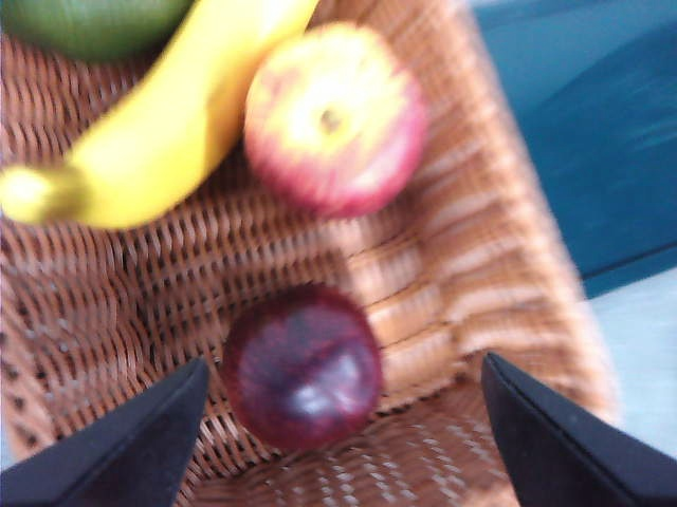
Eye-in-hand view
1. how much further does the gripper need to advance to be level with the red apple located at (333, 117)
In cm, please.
6.4
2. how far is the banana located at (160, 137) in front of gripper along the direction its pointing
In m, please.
0.067
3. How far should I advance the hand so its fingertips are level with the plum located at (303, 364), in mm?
27
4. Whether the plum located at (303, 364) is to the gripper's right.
no
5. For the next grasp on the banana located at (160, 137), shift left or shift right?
left
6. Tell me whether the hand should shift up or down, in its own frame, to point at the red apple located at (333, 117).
up
